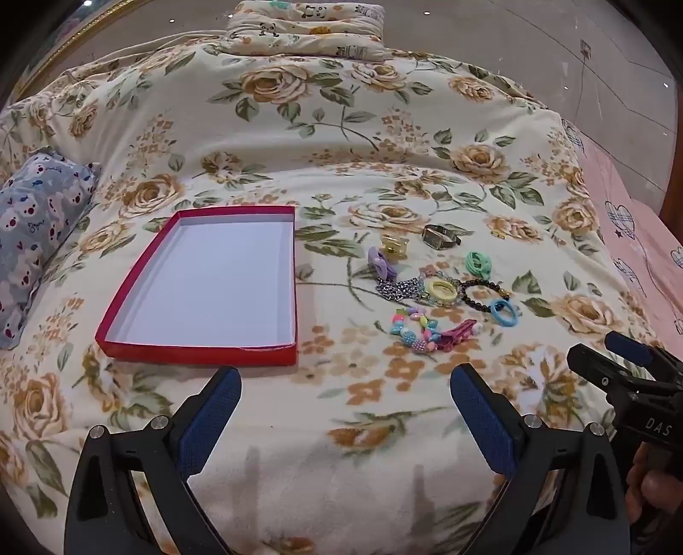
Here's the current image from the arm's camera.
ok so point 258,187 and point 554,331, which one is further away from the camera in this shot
Point 258,187, I'd say.
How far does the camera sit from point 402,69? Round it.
51 cm or so.
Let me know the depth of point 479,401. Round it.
I'd estimate 8 cm.
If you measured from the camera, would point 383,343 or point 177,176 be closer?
Point 383,343 is closest.
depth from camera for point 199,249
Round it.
34 cm, roughly.
